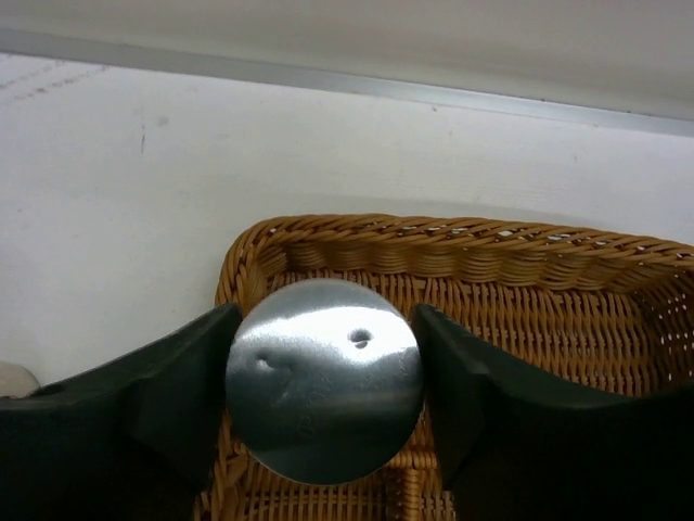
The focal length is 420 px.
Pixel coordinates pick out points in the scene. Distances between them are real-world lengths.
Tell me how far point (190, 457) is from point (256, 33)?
1.093 ft

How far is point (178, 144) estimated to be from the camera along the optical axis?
0.320 m

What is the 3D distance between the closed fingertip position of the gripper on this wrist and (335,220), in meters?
0.100

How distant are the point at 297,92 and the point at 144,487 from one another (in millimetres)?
315

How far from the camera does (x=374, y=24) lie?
1.035 feet

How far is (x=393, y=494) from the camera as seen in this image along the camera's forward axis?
221mm

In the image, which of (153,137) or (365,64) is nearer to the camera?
(153,137)

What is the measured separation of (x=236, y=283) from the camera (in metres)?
0.227

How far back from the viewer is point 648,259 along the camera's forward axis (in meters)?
0.243

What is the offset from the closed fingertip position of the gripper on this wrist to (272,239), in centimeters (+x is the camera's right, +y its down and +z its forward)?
(-3.2, -3.2, 8.6)

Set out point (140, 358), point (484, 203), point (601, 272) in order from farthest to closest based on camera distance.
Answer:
1. point (484, 203)
2. point (601, 272)
3. point (140, 358)

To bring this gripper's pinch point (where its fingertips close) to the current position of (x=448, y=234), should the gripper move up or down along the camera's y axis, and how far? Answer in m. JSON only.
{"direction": "up", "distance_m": 0.035}

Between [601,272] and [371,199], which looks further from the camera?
[371,199]

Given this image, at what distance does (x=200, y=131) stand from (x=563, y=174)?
0.930 feet

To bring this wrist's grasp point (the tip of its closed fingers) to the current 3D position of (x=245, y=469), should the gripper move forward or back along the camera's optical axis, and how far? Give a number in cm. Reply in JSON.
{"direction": "forward", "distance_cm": 9.7}

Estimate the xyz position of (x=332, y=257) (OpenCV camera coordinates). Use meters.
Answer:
(-0.004, -0.006, 0.265)

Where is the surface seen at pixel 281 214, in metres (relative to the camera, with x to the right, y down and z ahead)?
(-0.042, -0.038, 0.306)

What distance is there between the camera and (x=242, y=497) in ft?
0.791

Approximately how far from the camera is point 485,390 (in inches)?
3.06

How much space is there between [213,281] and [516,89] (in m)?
0.291

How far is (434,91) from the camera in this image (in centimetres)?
34.7

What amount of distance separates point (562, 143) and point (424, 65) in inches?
5.03

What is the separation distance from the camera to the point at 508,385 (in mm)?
75

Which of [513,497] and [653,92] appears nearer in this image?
[513,497]

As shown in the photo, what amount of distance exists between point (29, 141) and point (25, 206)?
0.054 metres

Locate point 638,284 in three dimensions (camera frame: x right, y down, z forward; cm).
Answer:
(19.4, 1.2, 27.2)

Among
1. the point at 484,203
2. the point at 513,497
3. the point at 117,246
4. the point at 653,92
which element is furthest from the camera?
the point at 653,92
